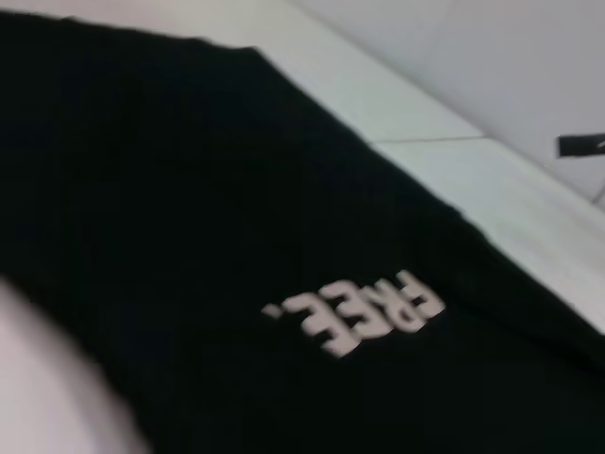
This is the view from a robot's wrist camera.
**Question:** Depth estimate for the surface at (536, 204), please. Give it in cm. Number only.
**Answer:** 81.5

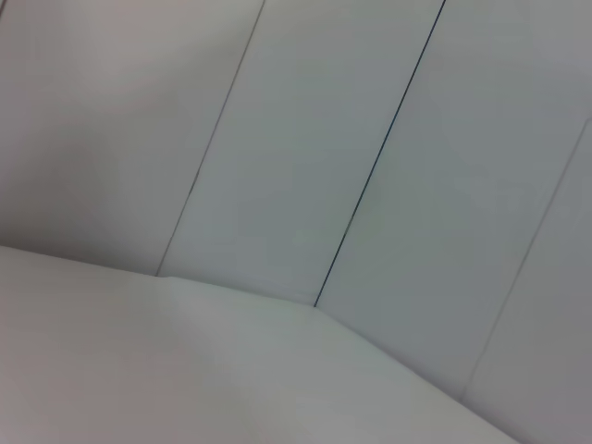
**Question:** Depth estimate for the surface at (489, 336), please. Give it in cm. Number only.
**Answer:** 102.0

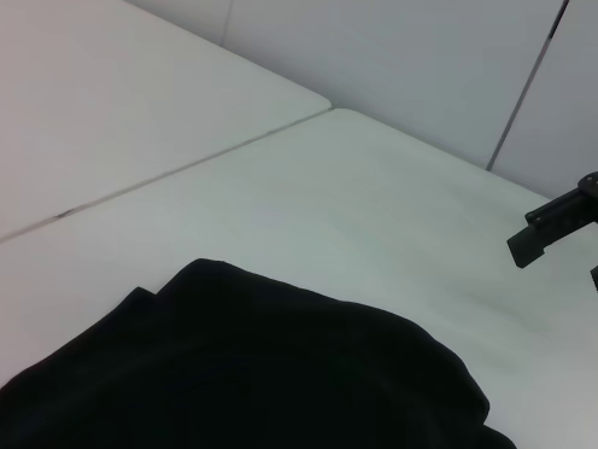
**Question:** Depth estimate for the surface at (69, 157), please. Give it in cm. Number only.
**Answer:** 59.4

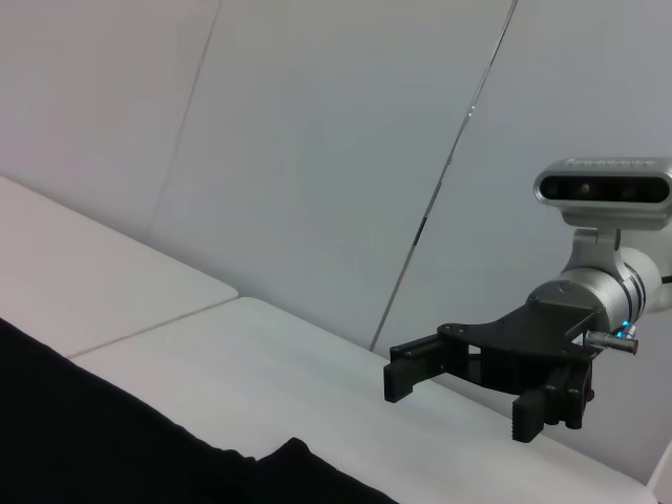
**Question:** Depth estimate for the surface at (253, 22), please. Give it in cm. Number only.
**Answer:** 91.7

